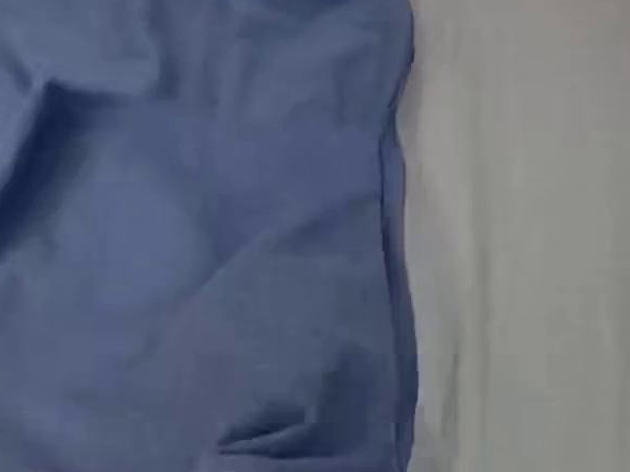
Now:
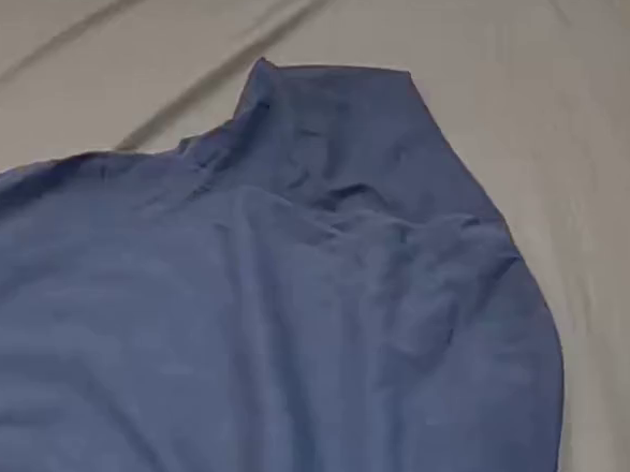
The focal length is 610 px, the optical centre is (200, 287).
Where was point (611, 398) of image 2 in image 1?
[472, 82]
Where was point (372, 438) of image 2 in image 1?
[230, 83]
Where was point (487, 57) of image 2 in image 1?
out of view
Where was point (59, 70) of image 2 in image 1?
out of view
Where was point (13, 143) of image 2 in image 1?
out of view
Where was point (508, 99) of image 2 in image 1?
out of view
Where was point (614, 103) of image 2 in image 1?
out of view
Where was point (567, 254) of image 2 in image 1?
out of view
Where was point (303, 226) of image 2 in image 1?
out of view
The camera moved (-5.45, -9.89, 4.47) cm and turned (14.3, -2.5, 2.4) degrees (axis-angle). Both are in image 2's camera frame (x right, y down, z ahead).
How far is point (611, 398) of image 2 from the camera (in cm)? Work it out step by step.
Match in image 1: (472, 82)
Lens distortion: too large to triangulate
Estimated depth ≈ 26.8 cm
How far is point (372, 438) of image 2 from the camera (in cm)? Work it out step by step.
Match in image 1: (230, 83)
Lens distortion: too large to triangulate
Estimated depth ≈ 27.5 cm
